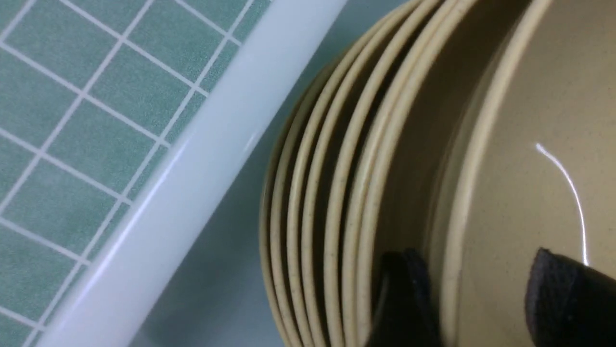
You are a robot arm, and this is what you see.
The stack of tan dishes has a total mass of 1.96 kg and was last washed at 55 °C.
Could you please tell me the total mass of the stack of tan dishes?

1.96 kg

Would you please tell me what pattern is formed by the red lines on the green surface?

The lines are white, forming a grid

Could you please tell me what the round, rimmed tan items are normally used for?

Serving or eating food

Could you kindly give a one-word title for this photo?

Dishes

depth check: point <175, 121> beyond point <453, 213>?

Yes.

